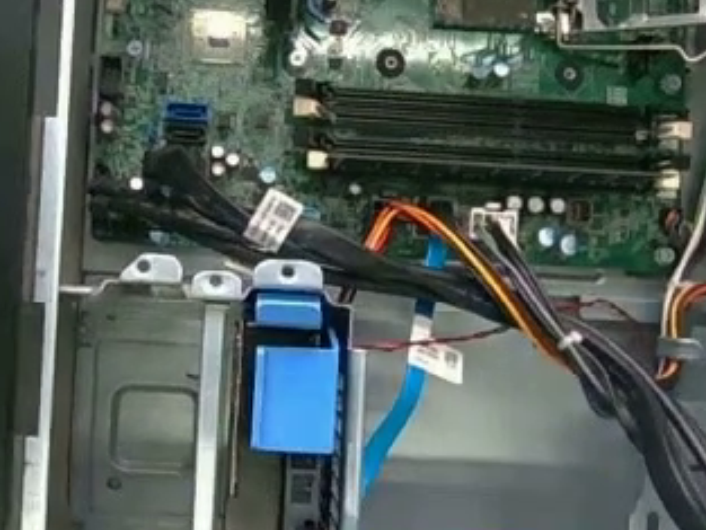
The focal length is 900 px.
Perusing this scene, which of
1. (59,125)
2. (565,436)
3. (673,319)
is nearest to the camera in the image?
(59,125)

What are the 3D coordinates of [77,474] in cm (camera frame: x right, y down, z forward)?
(-11.5, 8.8, 36.4)

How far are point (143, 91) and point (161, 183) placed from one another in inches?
2.19

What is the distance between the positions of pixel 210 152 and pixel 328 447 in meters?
0.167

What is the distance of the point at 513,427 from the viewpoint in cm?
39.2

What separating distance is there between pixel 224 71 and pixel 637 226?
0.599 feet

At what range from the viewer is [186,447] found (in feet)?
1.218

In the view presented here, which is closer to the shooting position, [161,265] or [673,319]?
[161,265]

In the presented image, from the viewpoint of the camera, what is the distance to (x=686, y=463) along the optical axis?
29.6 cm

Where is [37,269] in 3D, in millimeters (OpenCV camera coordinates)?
(-75, 1, 207)

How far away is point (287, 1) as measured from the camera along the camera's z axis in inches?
12.58

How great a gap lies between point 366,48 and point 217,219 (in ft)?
0.369

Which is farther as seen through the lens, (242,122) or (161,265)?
(242,122)

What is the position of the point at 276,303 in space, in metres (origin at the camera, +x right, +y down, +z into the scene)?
(-0.019, 0.010, 0.223)

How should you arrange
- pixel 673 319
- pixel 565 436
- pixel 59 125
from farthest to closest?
pixel 565 436
pixel 673 319
pixel 59 125

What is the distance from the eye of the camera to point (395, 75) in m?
0.373

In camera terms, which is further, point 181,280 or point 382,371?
point 382,371

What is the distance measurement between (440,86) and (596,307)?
0.374 feet

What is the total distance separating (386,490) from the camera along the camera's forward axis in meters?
0.384

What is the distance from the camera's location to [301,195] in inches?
14.41

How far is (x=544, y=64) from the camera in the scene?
38.1 cm

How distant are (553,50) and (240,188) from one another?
14.3 cm

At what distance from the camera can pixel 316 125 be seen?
0.360 meters
